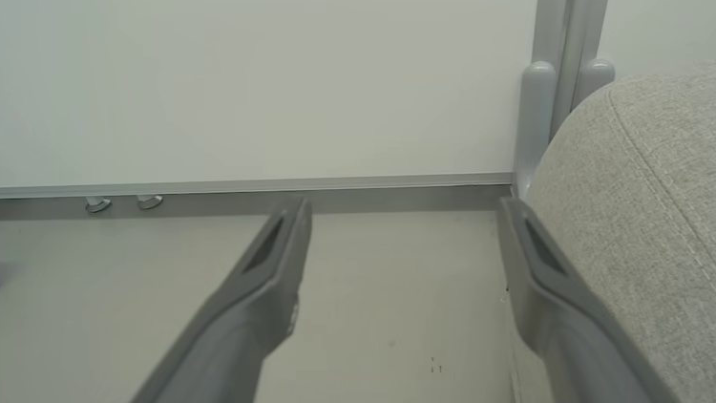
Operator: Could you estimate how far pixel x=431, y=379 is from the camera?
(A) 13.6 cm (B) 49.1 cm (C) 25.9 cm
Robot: B
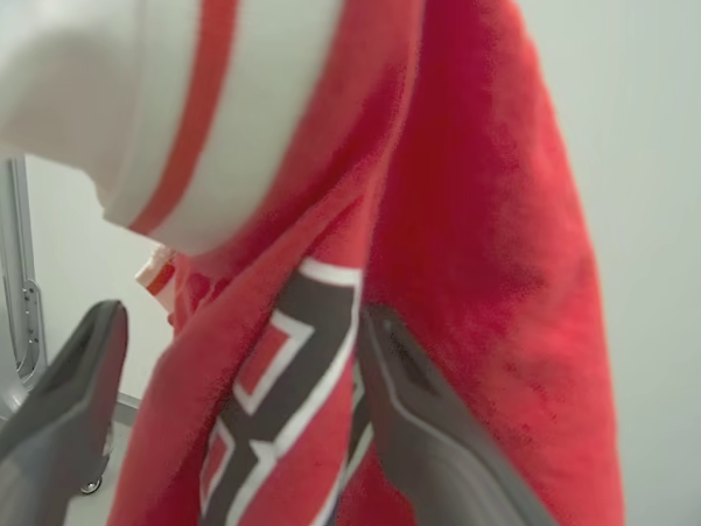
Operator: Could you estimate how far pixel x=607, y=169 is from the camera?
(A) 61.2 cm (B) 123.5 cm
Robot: A
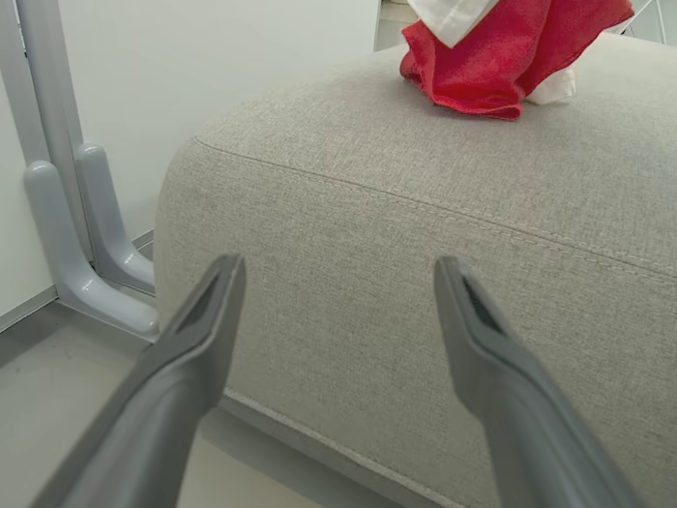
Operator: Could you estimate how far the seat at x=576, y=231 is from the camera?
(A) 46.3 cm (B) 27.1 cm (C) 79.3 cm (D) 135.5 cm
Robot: B
